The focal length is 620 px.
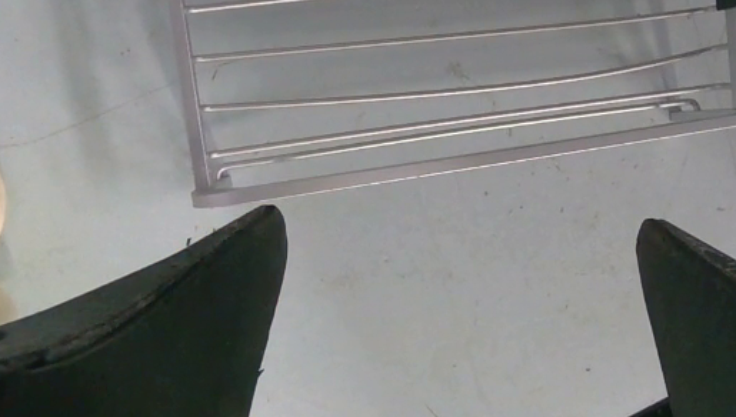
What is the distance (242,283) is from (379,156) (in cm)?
24.7

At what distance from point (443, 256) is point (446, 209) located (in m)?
0.030

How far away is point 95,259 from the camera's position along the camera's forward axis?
0.361 metres

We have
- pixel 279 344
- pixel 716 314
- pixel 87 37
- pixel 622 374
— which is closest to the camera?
pixel 716 314

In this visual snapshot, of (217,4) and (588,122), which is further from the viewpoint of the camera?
(588,122)

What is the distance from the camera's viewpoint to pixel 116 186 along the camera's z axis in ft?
1.169

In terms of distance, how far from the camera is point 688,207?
401mm

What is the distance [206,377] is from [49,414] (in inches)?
1.60

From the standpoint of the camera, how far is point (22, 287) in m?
0.360

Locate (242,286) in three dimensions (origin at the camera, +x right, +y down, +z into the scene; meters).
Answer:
(-0.024, 0.015, 0.130)

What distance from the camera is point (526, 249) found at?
0.391m

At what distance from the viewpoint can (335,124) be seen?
1.196 ft

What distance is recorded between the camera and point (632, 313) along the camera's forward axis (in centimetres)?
40.8

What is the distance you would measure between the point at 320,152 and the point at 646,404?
0.289 m

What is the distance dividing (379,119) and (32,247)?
0.645ft

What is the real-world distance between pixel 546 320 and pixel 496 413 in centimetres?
6.9

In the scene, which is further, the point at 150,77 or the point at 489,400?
the point at 489,400

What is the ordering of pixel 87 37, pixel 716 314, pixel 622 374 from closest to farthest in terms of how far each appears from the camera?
pixel 716 314 → pixel 87 37 → pixel 622 374

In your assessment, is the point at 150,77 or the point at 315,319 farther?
the point at 315,319

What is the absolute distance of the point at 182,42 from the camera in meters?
0.285

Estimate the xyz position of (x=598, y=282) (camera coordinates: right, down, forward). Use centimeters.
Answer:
(15.5, 5.0, 40.1)

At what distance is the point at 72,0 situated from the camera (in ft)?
1.113

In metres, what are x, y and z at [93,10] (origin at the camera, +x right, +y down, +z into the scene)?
(-0.143, -0.105, 0.341)
